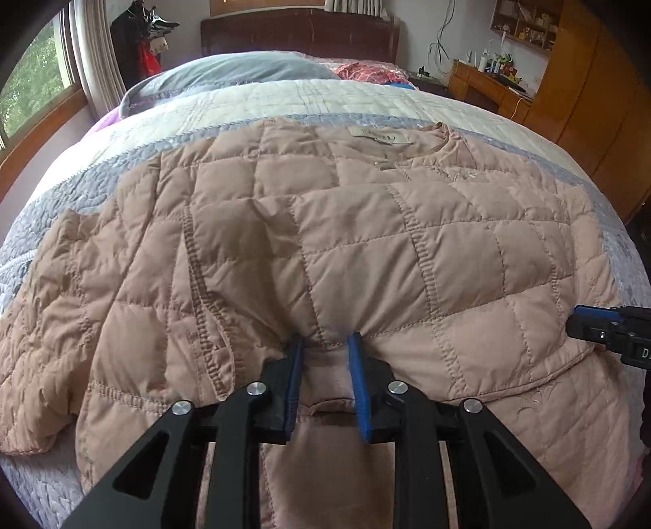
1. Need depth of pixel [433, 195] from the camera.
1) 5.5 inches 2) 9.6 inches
1) 5.5 inches
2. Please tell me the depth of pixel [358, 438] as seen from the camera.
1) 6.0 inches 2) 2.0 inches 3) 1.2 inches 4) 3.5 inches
4) 3.5 inches
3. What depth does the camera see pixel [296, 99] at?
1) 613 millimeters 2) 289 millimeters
2) 289 millimeters
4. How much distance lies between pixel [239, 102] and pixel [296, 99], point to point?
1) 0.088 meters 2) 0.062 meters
1) 0.088 meters
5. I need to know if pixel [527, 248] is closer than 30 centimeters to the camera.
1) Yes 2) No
1) Yes
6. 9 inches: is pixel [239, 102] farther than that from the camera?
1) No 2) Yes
2) Yes
